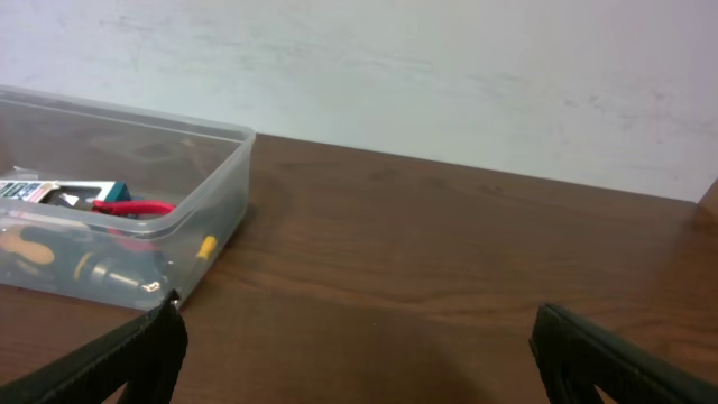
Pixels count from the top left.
### distance from camera to the white wall at <450, 77> (cm)?
53.4 cm

### Could you estimate how far the spot at <387, 71> is from the camera (cm)?
53.4 cm

### What is the Euclidean distance between the spot at <524, 384> and the white wall at <450, 77> (cm)?
41.1 cm

### The spot at <543, 332> or the spot at <85, 89>, farther from camera?
the spot at <85, 89>

### What depth would a depth sensor at the camera report for the spot at <561, 104> (cm)?
54.6 cm

